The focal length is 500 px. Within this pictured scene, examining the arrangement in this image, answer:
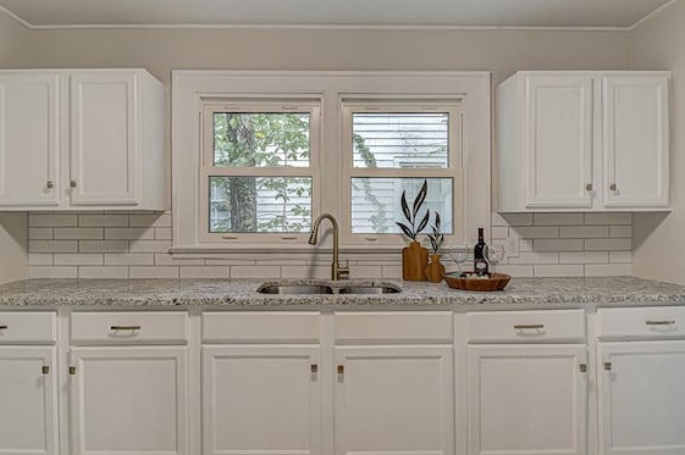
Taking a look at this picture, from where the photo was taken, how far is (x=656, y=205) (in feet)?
8.74

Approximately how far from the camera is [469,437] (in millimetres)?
2303

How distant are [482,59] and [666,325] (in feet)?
5.63

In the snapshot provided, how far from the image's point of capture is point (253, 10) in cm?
268

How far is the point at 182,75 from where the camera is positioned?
9.41ft

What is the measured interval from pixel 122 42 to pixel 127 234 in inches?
45.0

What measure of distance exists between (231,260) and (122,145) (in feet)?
2.87

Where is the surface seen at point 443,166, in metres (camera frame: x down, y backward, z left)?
(-0.37, -3.00, -0.61)

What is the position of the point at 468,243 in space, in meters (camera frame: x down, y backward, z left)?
(0.09, -2.97, -0.75)

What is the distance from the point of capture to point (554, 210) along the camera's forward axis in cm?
268

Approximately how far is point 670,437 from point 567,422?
1.66 feet

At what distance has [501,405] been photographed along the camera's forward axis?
90.5 inches

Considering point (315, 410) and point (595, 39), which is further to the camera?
point (595, 39)

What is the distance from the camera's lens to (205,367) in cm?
225

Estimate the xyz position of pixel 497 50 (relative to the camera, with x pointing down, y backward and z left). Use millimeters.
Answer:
(-1056, -2972, -924)

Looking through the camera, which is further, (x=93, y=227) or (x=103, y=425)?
(x=93, y=227)

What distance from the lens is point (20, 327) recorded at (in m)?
2.24

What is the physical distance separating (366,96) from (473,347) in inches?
60.4

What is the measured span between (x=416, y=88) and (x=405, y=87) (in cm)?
7

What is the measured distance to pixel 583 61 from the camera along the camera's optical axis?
2.99 m

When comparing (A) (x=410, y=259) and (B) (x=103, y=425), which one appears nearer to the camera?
(B) (x=103, y=425)
